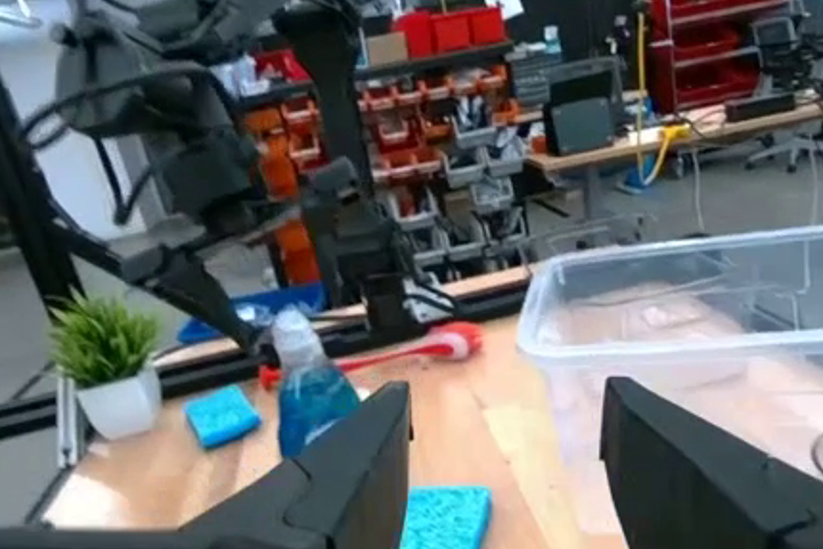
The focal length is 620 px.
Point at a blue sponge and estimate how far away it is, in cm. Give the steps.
Position in the image: (222, 417)
Endpoints: (193, 427), (249, 403)
Apparent span = √((249 - 193)² + (427 - 403)²) = 61 px
Physical span ≈ 6.1 cm
Depth = focal length · physical span / apparent span = 620 · 6.1 / 61 = 62.0 cm
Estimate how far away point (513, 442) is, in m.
0.540
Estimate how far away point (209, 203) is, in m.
0.424
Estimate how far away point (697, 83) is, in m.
4.574
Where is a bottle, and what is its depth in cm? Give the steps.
Position in the image: (316, 396)
Endpoints: (283, 383), (348, 380)
Apparent span = √((348 - 283)² + (383 - 380)²) = 65 px
Physical span ≈ 4.8 cm
Depth = focal length · physical span / apparent span = 620 · 4.8 / 65 = 45.8 cm
